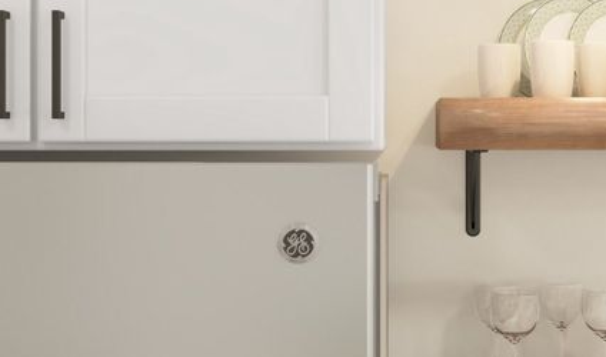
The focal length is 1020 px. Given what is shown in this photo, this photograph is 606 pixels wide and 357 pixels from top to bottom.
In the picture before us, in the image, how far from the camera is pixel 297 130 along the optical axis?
140 cm

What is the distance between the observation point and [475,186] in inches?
67.3

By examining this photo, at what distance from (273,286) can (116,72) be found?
40 cm

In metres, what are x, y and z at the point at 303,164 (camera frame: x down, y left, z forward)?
(-0.02, 0.00, 1.23)

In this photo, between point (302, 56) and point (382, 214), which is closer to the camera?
point (302, 56)

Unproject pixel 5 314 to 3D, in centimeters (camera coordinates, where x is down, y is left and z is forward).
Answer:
(16, 35, 126)

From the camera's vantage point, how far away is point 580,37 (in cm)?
166

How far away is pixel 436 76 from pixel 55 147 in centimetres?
67

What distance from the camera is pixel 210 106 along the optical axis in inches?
55.5

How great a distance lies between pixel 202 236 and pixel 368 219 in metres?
0.20

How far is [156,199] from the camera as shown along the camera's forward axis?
1.24m

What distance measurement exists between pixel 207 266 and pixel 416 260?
621 mm

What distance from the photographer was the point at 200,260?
124 centimetres

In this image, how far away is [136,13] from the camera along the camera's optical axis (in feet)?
4.65

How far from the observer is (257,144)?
4.65 ft

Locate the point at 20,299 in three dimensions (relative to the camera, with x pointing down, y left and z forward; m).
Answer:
(0.14, 0.33, 1.25)

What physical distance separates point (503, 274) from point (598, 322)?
8.8 inches

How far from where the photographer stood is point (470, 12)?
176 cm

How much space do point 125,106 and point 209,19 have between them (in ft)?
0.54
